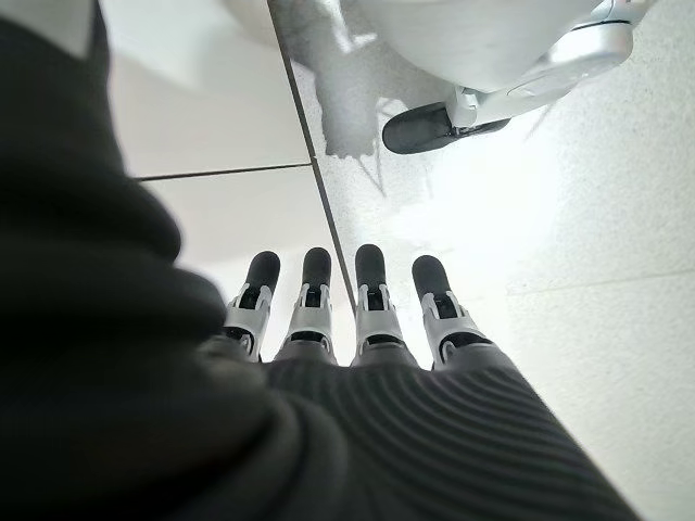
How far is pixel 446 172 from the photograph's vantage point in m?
0.504

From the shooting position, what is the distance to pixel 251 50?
1.206 feet

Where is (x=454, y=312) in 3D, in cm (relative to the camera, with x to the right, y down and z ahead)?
(4.2, 1.6, 10.2)

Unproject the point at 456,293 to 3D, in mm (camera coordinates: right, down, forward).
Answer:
(233, 55, 550)

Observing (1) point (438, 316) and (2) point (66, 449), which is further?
(1) point (438, 316)

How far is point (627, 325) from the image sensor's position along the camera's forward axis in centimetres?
48.3

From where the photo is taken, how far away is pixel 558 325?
1.682 ft

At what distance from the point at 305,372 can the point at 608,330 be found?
623mm

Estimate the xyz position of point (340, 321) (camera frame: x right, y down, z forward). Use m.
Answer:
(0.031, 0.091, 0.484)

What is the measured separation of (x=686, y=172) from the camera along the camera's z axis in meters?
0.414

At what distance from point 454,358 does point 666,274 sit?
59.0cm

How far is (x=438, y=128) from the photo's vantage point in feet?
1.510

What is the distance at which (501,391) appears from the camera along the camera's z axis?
0.063m

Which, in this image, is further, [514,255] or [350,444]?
[514,255]

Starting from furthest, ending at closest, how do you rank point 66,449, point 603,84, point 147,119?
1. point 603,84
2. point 147,119
3. point 66,449

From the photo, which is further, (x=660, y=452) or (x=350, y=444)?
(x=660, y=452)

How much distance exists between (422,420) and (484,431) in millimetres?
10

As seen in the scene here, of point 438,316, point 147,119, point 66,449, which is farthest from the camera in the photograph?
point 147,119

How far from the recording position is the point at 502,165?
1.575 ft

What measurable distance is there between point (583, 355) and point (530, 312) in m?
0.107

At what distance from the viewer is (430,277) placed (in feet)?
0.395

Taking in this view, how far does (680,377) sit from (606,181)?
0.329 meters

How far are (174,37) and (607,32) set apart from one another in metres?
0.294
